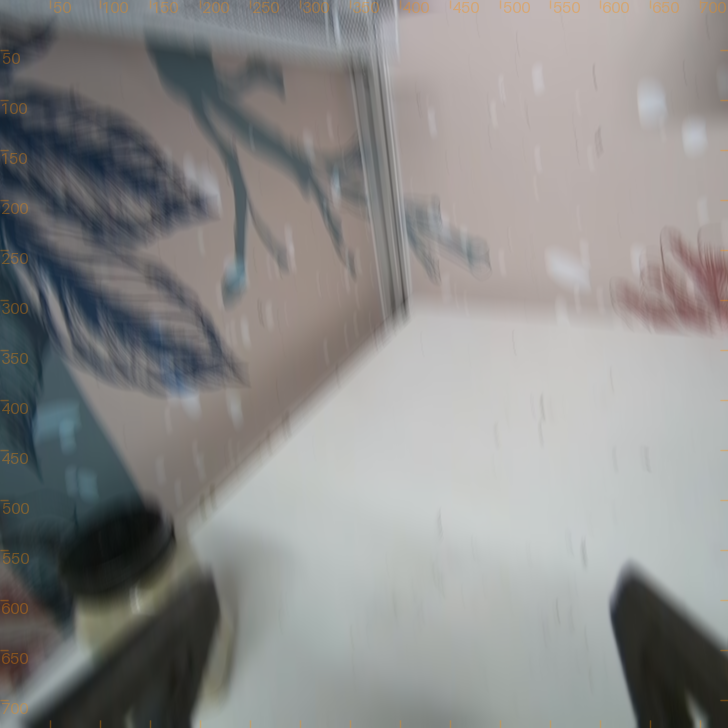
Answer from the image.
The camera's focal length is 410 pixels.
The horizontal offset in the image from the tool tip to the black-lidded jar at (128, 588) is 5 inches to the left.
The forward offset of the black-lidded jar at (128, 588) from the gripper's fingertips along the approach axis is 2 inches.
